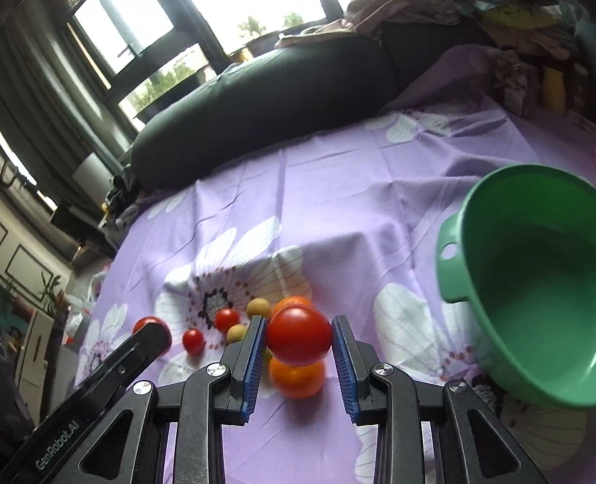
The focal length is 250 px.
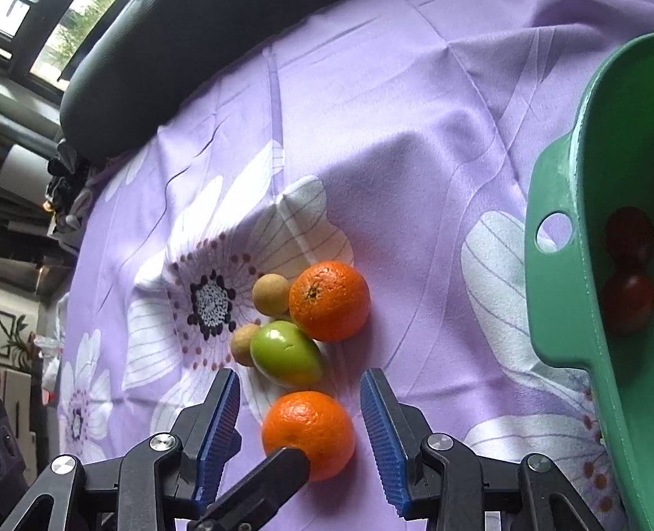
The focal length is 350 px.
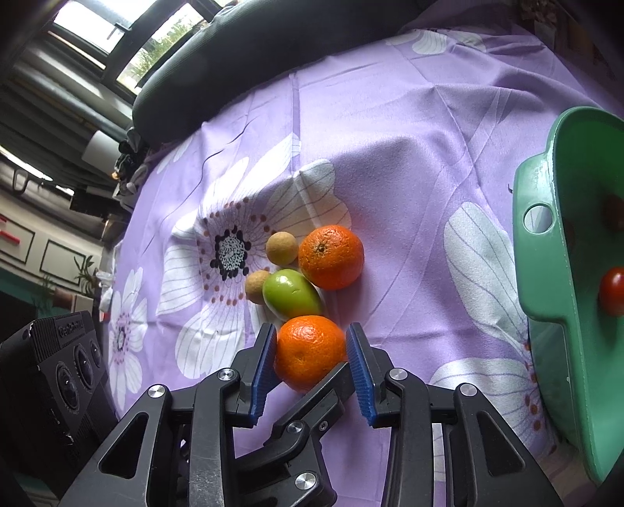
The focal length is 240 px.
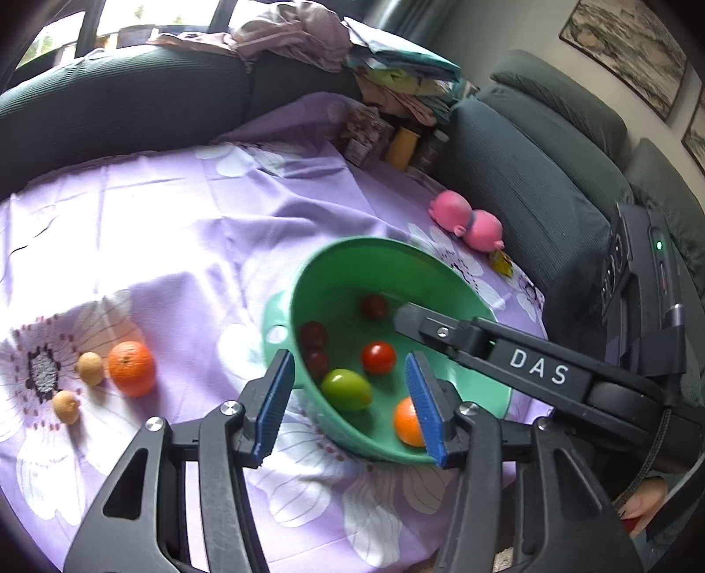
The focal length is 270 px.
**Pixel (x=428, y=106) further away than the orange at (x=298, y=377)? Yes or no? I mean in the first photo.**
Yes.

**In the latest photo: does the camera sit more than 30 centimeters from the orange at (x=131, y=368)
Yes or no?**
No.

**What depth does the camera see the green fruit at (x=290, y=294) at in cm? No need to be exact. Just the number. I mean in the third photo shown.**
15

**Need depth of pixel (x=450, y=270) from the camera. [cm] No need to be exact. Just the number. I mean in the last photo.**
27

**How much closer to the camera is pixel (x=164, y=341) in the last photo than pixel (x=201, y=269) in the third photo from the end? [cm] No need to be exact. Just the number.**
7

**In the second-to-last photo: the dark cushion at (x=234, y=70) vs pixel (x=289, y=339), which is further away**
dark cushion at (x=234, y=70)

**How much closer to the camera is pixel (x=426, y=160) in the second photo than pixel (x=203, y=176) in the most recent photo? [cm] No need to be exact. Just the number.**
17

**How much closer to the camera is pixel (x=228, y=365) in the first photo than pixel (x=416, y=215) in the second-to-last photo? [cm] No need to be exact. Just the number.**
6

